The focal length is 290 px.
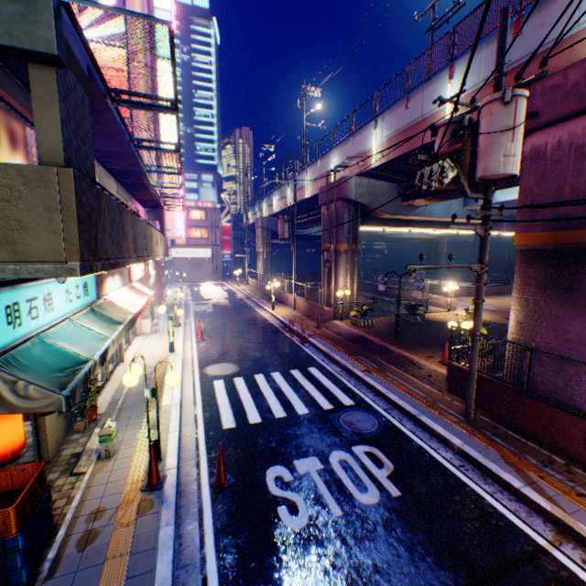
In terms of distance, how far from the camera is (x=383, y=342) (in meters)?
14.1

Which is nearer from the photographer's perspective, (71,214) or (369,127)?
(71,214)

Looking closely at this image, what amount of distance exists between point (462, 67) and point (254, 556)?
15.9 meters

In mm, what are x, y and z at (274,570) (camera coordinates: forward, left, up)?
(4363, 280, -4138)

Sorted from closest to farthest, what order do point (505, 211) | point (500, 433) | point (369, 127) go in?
point (500, 433)
point (369, 127)
point (505, 211)

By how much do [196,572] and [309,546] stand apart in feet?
5.69

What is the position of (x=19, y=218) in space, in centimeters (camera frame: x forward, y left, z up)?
(320, 299, 82)

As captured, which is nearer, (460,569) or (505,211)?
(460,569)

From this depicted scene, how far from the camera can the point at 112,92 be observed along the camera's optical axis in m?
5.11

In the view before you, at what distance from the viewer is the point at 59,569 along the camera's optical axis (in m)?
4.18

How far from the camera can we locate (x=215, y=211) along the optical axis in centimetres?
4766

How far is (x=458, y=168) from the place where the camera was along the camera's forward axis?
6.77m

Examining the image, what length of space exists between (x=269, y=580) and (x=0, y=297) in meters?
5.28

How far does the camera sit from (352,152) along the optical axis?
1853 centimetres

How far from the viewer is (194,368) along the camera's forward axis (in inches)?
472

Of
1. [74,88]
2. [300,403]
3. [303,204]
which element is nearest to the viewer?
[74,88]

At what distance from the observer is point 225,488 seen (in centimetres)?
589

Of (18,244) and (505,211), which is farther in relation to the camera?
(505,211)

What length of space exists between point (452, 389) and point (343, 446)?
4460mm

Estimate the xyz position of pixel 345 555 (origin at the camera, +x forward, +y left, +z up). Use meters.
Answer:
(4.60, -0.83, -4.12)

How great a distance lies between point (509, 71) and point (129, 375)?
1407 cm

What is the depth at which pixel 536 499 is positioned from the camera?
17.7 feet

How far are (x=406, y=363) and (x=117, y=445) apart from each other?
9.89 m
